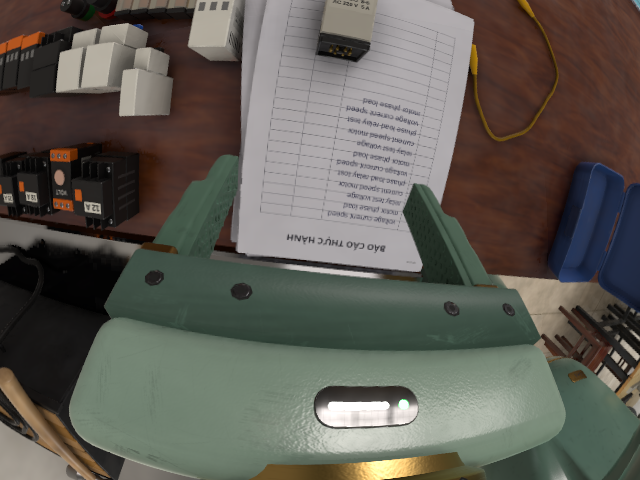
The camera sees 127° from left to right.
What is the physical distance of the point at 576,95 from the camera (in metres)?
0.286

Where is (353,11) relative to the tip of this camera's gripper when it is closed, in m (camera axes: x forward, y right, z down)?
(0.024, 0.023, -0.147)

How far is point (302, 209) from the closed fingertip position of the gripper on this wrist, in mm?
140

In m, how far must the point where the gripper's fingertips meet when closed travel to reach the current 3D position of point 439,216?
0.060

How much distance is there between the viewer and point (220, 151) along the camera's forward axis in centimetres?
30.4

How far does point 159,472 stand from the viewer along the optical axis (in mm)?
641

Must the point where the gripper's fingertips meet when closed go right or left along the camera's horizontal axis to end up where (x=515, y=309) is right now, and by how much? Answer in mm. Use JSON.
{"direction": "right", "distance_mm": 53}

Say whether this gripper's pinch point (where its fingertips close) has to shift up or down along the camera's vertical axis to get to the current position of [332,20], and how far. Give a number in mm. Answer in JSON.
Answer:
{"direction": "up", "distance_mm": 138}

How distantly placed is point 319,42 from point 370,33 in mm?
41

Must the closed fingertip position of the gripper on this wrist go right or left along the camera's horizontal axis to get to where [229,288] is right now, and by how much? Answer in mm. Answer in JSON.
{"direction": "left", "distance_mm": 23}

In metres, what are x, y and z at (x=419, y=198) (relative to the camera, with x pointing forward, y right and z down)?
(0.140, 0.050, -0.021)

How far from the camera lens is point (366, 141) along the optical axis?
0.265 m

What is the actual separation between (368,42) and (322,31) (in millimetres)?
36

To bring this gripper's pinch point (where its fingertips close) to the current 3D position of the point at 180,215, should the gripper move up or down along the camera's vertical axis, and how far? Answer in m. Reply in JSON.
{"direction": "down", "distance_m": 0.021}

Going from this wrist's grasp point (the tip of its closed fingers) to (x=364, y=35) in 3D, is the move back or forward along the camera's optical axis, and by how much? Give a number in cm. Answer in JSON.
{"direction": "forward", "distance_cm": 3.3}

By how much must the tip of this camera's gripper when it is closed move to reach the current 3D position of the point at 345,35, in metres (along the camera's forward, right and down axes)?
(0.033, 0.016, -0.127)

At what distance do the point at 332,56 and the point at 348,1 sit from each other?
6.2cm

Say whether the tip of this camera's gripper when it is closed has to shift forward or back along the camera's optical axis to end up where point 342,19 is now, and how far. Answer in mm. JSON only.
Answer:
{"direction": "forward", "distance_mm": 27}

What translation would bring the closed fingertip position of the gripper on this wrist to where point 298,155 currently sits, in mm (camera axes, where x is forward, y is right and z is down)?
(117, -24, -51)

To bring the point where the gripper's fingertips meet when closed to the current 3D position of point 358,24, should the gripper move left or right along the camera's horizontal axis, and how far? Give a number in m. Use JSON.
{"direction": "right", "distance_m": 0.027}
